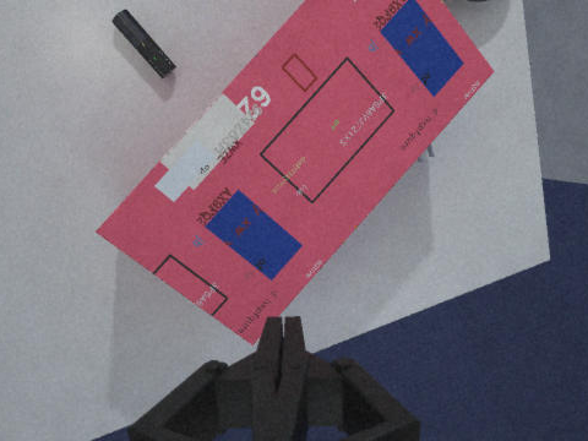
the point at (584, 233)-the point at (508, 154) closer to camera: point at (508, 154)
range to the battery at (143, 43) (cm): 31
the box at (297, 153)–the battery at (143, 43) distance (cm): 15
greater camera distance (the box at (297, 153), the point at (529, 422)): point at (529, 422)
